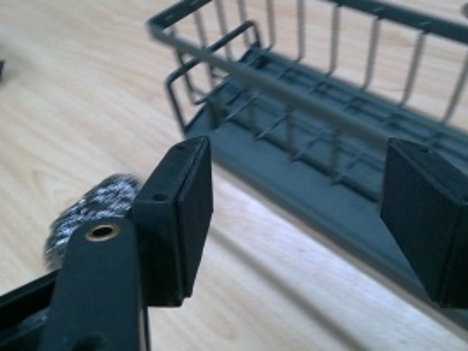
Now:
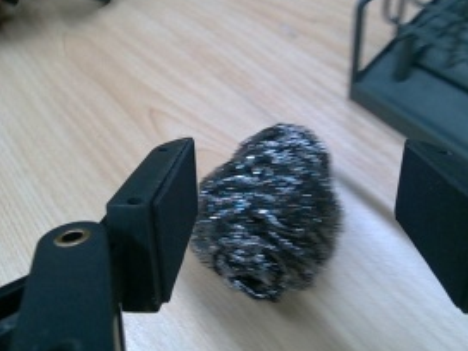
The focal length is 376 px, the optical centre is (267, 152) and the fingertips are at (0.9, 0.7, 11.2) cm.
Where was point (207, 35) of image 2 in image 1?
[82, 104]
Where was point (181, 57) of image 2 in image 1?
[60, 125]
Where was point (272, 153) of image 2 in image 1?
[100, 198]
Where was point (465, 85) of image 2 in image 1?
[252, 129]
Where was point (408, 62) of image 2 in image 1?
[218, 116]
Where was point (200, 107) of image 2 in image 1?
[74, 165]
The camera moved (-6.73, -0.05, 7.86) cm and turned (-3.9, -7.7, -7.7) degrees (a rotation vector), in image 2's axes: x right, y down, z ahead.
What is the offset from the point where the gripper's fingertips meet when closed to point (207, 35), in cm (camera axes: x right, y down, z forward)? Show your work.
Same point in image 1: (82, 104)
Lens distortion: small
Without the rotation = (82, 104) rotated by (3.9, 7.7, 7.7) degrees = (148, 61)
Disparity in x = 148 − 207 = -59 px
Pixels from centre = 148 − 267 = -119 px
Depth = (focal length × move right − pixels from centre × move ahead) / disparity = (376 × (-6.73) − (-119) × 7.86) / (-59) = (-2530.48 − (-935.34)) / (-59) = -1595.14 / (-59) = 27.0 cm
Right of the camera = (x − centre x) × depth / focal length = (207 − 267) × 27.0 / 376 = -4.3 cm
Down from the camera = (y − centre y) × depth / focal length = (35 − 152) × 27.0 / 376 = -8.4 cm
From the fingertips = (right, down, depth) − fingertips = (-4.3, -8.4, 27.0) − (0.9, 0.7, 11.2) = (-5.2, -9.1, 15.8) cm
Is that point where the fingertips would close? no
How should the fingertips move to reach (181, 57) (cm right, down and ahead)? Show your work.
Same point in image 1: (60, 125)
Lens distortion: small
Without the rotation = (60, 125) rotated by (3.9, 7.7, 7.7) degrees = (127, 79)
Disparity in x = 127 − 181 = -54 px
Pixels from centre = 127 − 267 = -140 px
Depth = (focal length × move right − pixels from centre × move ahead) / disparity = (376 × (-6.73) − (-140) × 7.86) / (-54) = (-2530.48 − (-1100.4)) / (-54) = -1430.08 / (-54) = 26.5 cm
Right of the camera = (x − centre x) × depth / focal length = (181 − 267) × 26.5 / 376 = -6.1 cm
Down from the camera = (y − centre y) × depth / focal length = (57 − 152) × 26.5 / 376 = -6.7 cm
From the fingertips = (right, down, depth) − fingertips = (-6.1, -6.7, 26.5) − (0.9, 0.7, 11.2) = (-7.0, -7.4, 15.3) cm
Is that point where the fingertips would close? no
